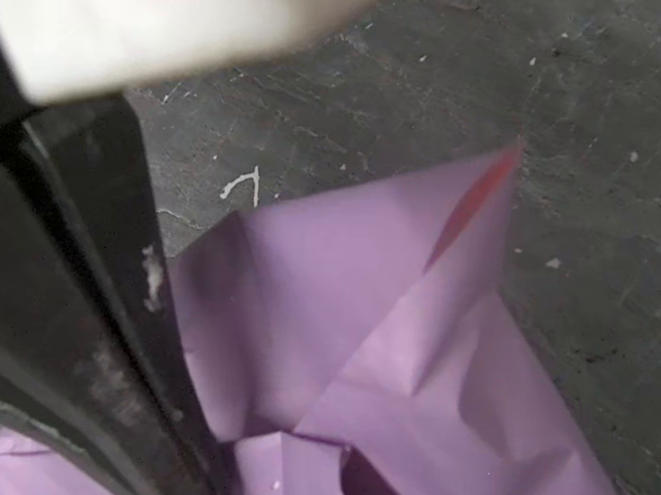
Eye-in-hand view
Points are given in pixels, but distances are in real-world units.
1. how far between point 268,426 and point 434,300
57 mm
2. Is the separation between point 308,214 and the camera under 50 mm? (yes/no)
no
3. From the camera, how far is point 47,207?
93 mm
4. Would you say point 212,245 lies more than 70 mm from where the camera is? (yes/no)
yes
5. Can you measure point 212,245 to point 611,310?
205 mm
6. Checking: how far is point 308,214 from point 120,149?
36 mm
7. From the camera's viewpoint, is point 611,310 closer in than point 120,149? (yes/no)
no
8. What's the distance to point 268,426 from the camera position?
127 mm
